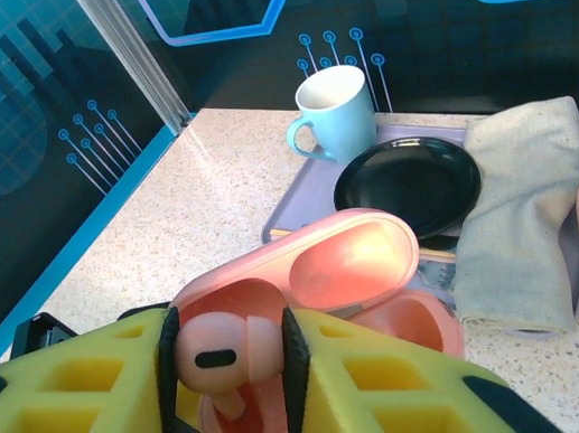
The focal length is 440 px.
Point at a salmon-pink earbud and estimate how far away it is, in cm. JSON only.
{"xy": [223, 349], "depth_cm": 7.9}
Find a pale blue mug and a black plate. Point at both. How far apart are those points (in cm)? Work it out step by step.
Pale blue mug: at (335, 114), depth ≈ 49.3 cm
Black plate: at (408, 184), depth ≈ 48.3 cm
Offset across the image ≈ 11.0 cm
Depth offset = 49.3 - 48.3 = 1.0 cm
Total distance = sqrt(offset across the image^2 + depth offset^2) = sqrt(11.0^2 + 1.0^2) = 11.0 cm
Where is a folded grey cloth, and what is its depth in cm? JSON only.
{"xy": [520, 222], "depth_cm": 36.0}
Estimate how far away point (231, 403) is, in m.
0.096
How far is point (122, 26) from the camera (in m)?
0.760
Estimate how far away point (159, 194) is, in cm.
70.9
